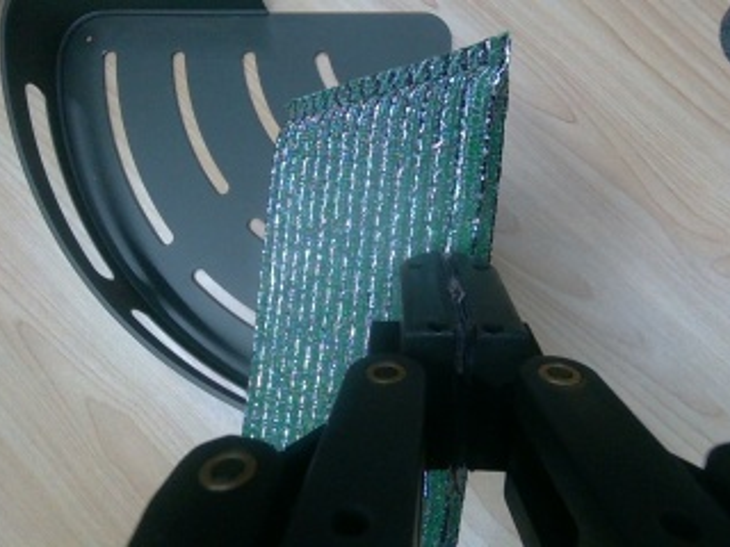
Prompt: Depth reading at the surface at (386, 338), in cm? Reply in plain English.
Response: 9.4 cm from the camera.

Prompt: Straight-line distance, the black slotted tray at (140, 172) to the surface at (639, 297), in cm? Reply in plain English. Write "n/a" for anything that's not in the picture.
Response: Approximately 27.2 cm.

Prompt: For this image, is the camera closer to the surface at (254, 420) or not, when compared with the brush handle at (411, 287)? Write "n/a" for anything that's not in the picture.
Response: n/a

